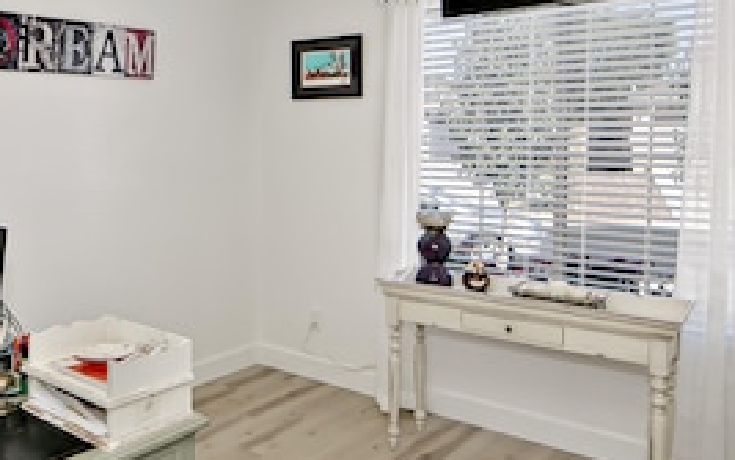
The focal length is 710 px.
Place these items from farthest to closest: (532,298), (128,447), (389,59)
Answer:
(389,59)
(532,298)
(128,447)

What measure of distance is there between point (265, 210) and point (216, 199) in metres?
0.40

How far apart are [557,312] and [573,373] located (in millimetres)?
557

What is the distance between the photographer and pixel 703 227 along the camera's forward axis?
3.09 m

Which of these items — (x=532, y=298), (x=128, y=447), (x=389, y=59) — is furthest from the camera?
(x=389, y=59)

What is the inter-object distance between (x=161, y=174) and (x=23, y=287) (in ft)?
3.15

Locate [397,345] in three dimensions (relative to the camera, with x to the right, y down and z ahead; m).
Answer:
(0.11, 0.54, 3.44)

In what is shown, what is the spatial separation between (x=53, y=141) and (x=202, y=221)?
1.05 m

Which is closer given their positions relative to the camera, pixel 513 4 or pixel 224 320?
pixel 513 4

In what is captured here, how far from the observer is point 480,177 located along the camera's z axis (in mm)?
3576

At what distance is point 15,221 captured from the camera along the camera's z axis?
9.64ft

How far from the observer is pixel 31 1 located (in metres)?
2.90

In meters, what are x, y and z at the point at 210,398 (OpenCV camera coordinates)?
(-0.87, 0.91, 3.78)

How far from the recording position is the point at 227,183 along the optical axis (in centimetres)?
407

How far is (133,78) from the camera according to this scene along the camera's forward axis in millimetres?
3420

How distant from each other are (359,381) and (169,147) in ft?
5.43

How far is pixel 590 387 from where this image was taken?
3.43 m

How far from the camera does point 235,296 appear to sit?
165 inches

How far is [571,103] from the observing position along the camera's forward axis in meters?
3.34

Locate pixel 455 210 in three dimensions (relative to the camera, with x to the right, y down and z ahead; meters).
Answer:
(0.40, -0.10, 3.65)

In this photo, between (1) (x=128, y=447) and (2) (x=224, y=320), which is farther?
(2) (x=224, y=320)

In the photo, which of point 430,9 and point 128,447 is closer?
point 128,447

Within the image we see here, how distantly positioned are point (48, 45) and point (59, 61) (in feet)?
0.30
